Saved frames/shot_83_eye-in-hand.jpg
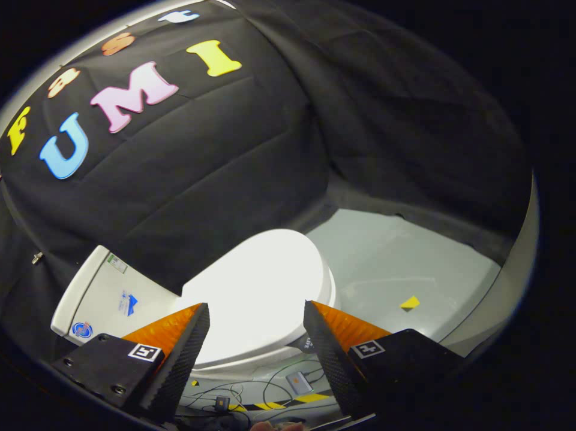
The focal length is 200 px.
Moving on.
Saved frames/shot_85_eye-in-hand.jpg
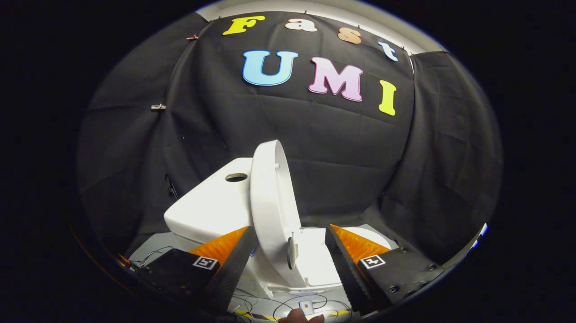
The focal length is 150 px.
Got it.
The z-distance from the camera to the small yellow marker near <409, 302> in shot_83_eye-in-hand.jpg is 541 millimetres.
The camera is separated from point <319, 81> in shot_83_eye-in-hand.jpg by 670 millimetres.
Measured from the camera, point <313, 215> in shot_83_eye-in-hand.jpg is 1154 millimetres away.
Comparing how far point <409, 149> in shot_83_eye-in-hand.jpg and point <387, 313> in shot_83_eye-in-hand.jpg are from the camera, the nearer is point <387, 313> in shot_83_eye-in-hand.jpg.
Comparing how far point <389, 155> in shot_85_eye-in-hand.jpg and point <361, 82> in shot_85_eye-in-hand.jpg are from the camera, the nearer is point <361, 82> in shot_85_eye-in-hand.jpg.
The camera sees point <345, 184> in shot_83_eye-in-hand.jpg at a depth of 1126 millimetres.
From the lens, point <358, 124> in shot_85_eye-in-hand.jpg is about 822 millimetres away.
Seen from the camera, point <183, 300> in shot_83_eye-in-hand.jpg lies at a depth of 429 millimetres.
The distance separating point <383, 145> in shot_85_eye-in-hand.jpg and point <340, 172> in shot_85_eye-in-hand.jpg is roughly 395 millimetres.
